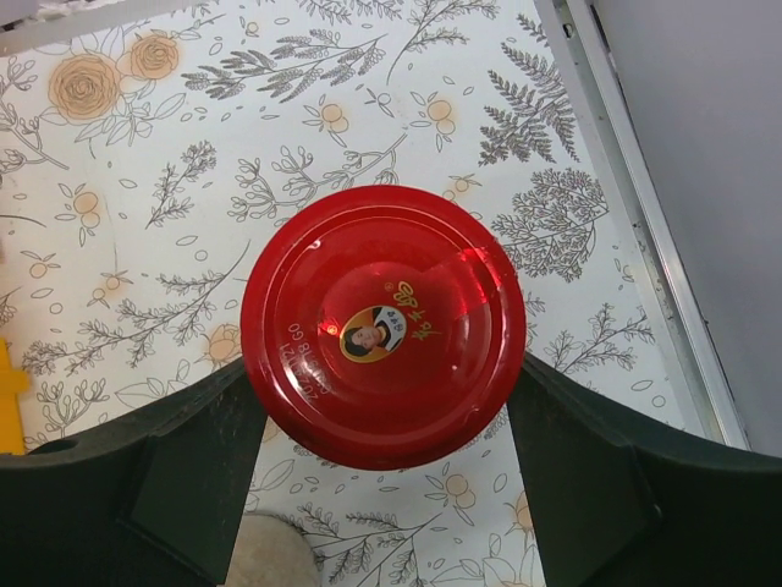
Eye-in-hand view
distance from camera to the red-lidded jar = 108 millimeters.
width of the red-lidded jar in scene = 66 millimeters.
